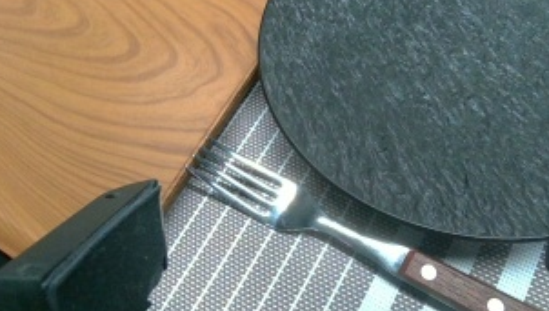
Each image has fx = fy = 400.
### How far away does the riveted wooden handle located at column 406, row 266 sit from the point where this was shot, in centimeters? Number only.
15.4

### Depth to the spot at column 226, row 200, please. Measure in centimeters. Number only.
19.6

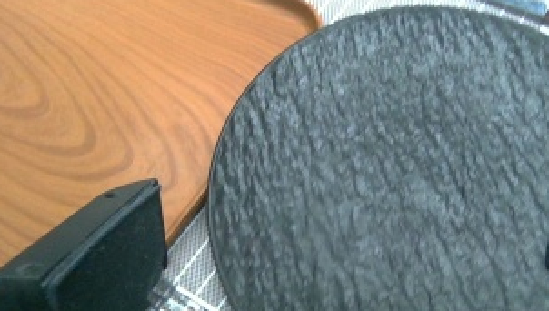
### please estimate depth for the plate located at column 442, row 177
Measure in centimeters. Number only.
18.2

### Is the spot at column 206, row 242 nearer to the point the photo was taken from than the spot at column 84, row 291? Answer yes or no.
no

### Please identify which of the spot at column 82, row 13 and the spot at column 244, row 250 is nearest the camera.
spot at column 244, row 250

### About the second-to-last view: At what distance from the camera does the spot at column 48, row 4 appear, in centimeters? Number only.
28.1

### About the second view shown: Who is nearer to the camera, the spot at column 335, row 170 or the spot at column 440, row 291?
spot at column 440, row 291

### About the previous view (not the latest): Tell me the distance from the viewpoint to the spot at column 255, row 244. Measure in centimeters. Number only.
18.4

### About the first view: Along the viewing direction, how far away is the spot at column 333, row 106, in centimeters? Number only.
18.4

